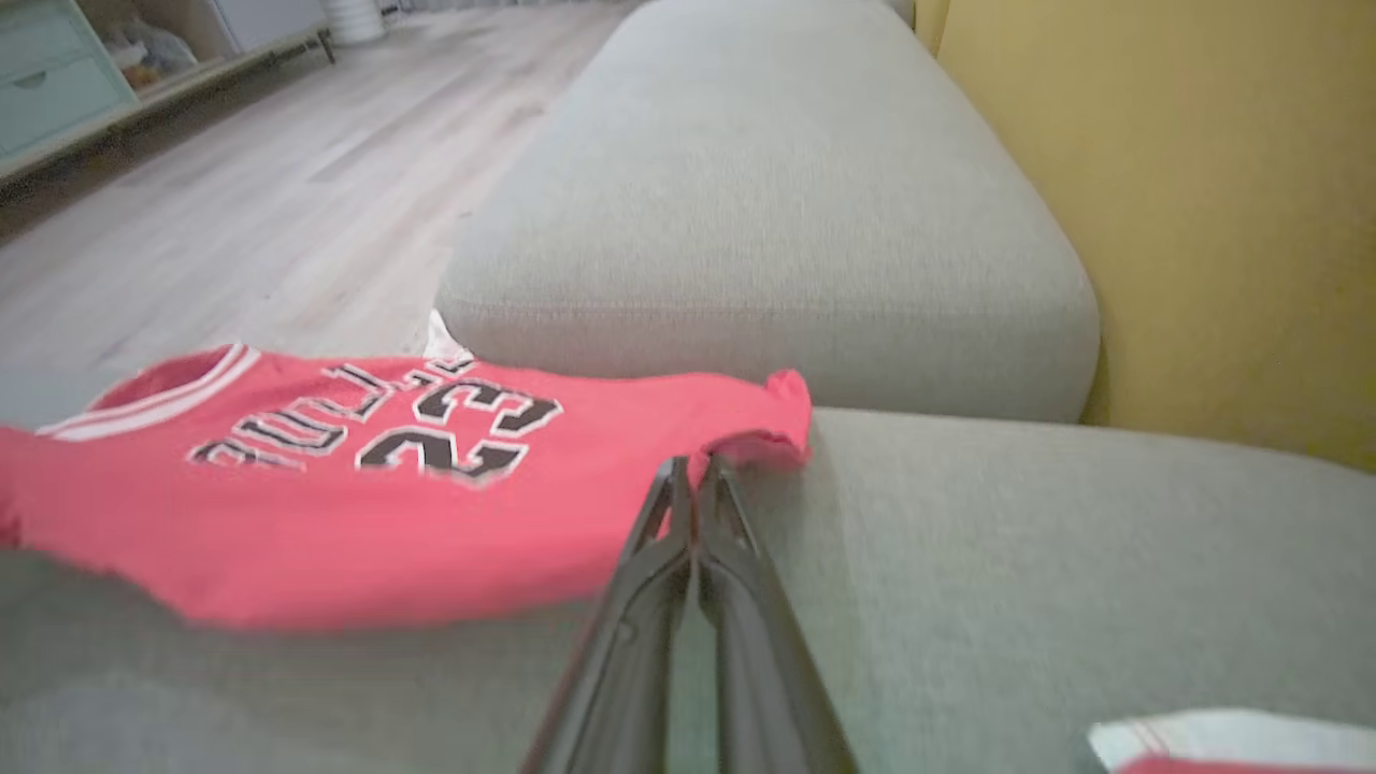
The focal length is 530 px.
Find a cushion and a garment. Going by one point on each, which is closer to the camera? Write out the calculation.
Cushion: pixel (767, 213), depth ≈ 42.6 cm
Garment: pixel (337, 492), depth ≈ 22.2 cm
Comparison: 22.2 < 42.6
Closer: garment
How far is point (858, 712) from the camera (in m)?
0.167
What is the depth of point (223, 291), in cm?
106.6
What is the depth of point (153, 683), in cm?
17.8
